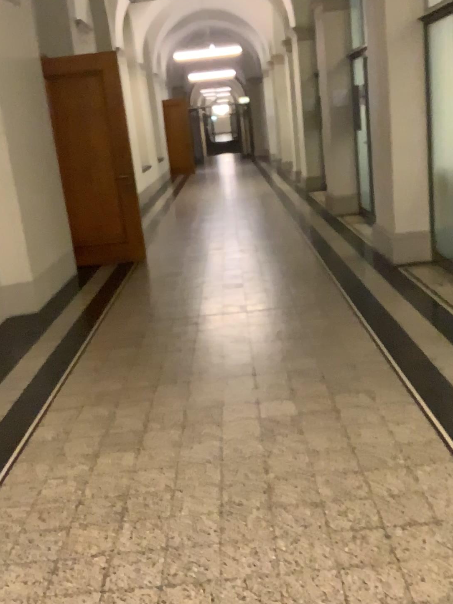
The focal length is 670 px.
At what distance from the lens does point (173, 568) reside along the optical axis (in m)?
2.38

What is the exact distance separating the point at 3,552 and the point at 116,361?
2.02 meters

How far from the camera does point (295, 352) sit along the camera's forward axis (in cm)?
437

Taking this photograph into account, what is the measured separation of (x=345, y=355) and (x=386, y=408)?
828 millimetres

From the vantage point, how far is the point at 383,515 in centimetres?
254

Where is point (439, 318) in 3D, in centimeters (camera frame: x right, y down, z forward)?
(149, 11, 467)

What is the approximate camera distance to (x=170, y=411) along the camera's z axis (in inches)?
144

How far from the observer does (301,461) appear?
9.83ft

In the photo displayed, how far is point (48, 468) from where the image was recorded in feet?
10.5

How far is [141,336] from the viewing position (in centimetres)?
496

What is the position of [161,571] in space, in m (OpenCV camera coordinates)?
(-0.23, 0.94, 2.37)

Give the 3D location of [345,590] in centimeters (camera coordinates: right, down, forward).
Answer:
(38, 93, 218)

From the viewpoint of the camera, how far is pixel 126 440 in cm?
339

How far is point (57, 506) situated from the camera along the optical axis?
2860mm
